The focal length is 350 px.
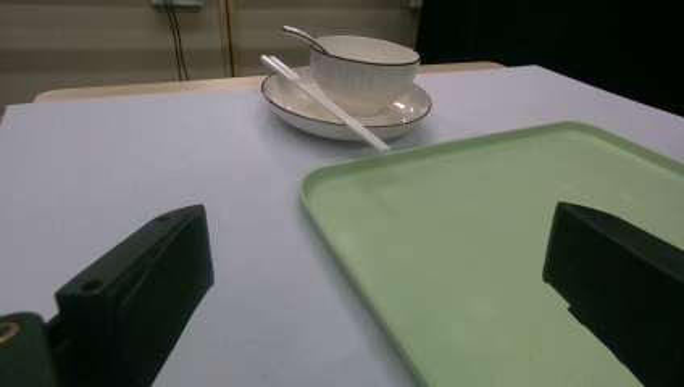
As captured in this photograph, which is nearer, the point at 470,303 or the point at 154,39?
the point at 470,303

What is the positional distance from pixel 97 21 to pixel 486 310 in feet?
4.834

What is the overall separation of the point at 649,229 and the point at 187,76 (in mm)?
1489

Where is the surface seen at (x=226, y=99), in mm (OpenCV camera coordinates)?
(-134, -109, 404)

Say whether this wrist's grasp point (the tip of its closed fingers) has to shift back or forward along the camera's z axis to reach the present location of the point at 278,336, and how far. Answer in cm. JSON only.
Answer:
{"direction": "forward", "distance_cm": 5.9}

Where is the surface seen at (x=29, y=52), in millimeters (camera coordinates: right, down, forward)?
(-1008, -456, 1122)

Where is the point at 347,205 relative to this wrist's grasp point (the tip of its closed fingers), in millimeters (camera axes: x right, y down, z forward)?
(-6, 1, 143)

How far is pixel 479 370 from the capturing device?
168mm

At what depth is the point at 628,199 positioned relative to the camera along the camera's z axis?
30.7cm

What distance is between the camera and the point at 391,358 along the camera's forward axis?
0.169m

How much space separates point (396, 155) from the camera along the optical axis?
0.308 meters

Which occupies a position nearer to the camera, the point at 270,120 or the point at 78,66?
the point at 270,120

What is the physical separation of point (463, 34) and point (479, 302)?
4.278 ft

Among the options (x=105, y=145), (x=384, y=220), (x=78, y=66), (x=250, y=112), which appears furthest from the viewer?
(x=78, y=66)

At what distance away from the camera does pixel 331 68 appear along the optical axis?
332 mm

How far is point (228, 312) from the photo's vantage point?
0.592 ft

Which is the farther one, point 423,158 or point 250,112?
point 250,112

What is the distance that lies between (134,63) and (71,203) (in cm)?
129.9

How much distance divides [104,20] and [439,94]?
1247 mm

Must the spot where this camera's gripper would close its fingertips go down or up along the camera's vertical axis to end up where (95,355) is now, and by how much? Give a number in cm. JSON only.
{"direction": "down", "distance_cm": 1.9}

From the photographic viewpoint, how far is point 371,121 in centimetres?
37.4

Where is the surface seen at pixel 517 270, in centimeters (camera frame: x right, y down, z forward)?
(11.2, 4.9, 22.4)

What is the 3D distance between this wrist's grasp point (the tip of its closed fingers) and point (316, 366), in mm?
90

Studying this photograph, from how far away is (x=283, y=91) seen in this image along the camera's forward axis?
15.71 inches

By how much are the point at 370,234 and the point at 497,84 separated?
0.435m

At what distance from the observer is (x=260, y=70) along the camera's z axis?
5.135ft

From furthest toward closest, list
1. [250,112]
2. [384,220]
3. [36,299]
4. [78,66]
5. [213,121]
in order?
1. [78,66]
2. [250,112]
3. [213,121]
4. [384,220]
5. [36,299]
